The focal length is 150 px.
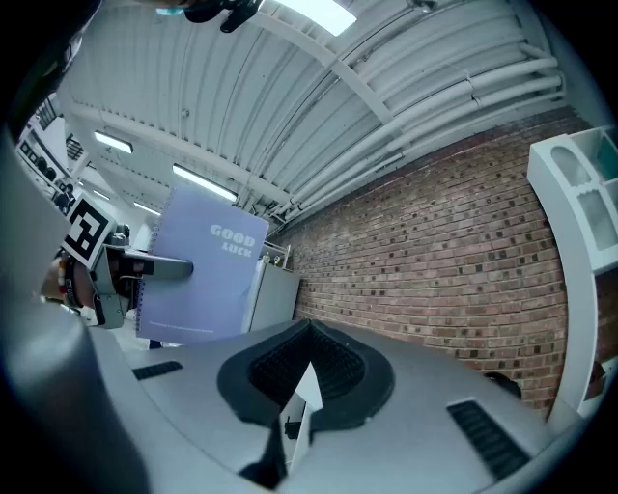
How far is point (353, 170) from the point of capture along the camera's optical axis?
4.580ft

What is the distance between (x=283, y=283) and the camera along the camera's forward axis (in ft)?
5.56

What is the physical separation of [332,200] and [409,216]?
1199 mm

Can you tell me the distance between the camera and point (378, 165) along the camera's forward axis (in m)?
1.28

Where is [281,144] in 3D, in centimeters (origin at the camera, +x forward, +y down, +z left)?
(165.3, -134.6, 37.4)

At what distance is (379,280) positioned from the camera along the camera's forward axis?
1.06 metres

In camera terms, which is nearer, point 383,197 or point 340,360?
point 340,360

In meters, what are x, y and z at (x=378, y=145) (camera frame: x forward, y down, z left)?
(1.224, -1.038, -0.690)

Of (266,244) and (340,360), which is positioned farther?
(266,244)

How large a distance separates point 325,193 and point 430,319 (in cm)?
167.5

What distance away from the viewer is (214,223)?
0.687ft

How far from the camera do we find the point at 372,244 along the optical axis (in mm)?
1242

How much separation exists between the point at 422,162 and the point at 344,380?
1657 mm

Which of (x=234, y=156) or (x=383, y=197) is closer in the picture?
(x=383, y=197)

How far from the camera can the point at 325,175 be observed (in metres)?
1.53

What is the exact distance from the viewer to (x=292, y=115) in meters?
1.27

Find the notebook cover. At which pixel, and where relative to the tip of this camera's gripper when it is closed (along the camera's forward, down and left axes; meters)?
(198,265), offset (0.094, -0.023, 0.173)

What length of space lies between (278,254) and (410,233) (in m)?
2.02
